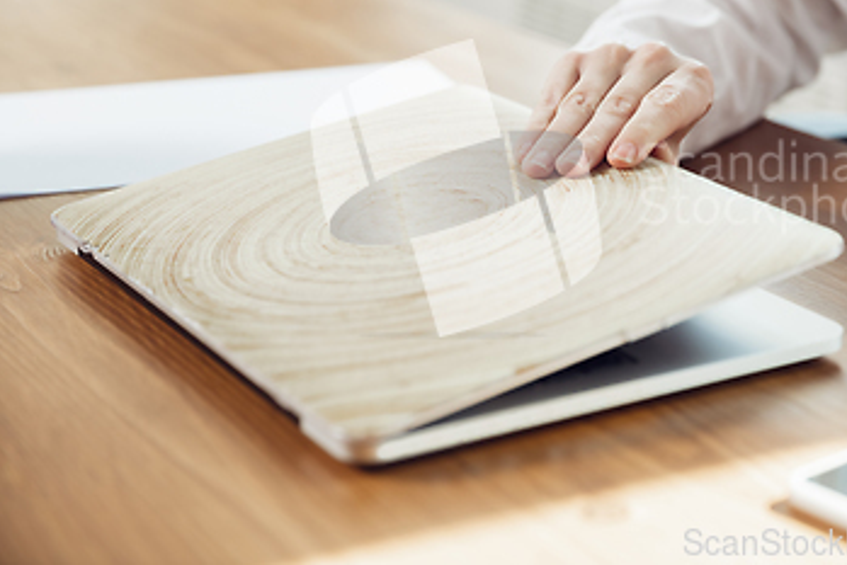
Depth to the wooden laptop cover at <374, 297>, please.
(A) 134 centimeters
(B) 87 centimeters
B
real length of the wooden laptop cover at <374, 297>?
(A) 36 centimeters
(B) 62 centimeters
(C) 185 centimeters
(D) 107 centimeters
A
